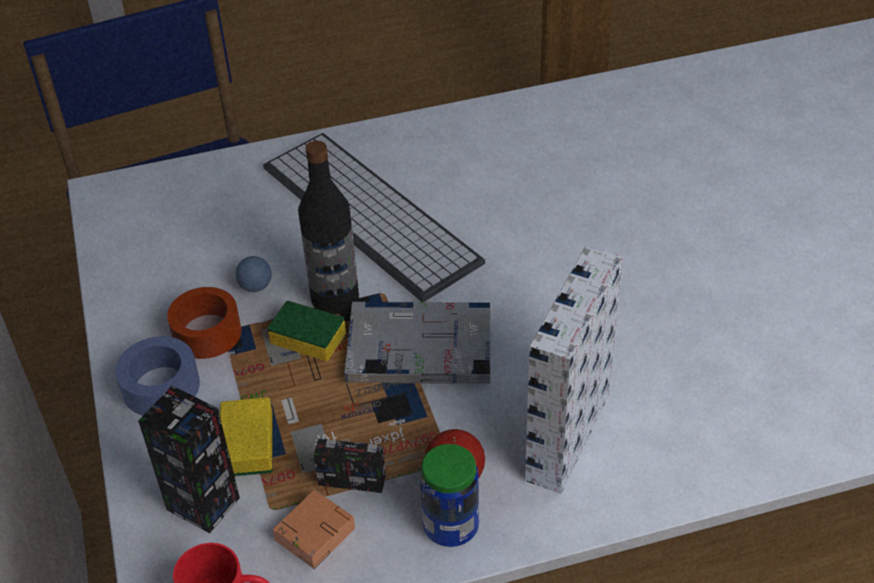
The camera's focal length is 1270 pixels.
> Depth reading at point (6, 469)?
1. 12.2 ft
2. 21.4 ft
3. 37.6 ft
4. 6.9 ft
4
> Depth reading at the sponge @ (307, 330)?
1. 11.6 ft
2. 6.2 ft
2
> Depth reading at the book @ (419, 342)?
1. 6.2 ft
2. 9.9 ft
1
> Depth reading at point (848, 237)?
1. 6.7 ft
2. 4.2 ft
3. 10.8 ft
1
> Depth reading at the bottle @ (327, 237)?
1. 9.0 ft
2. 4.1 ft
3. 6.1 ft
3
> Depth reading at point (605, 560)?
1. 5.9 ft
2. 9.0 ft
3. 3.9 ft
2
